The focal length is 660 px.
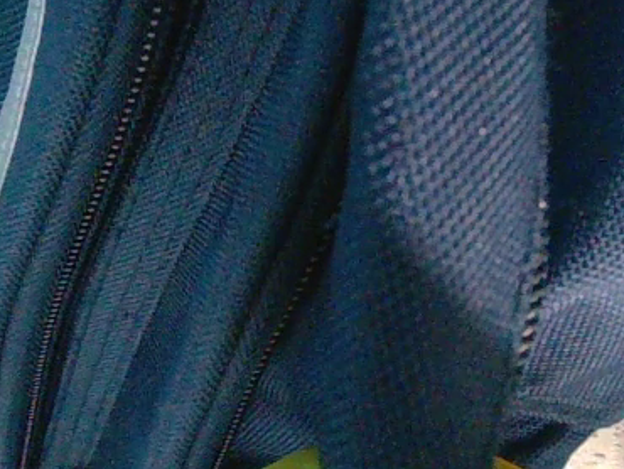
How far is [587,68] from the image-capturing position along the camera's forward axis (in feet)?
0.29

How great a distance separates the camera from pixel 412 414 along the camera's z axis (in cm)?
6.0

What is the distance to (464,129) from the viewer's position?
6.1cm

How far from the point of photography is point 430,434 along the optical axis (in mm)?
60

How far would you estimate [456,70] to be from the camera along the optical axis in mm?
60

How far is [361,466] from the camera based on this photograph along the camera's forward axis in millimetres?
60
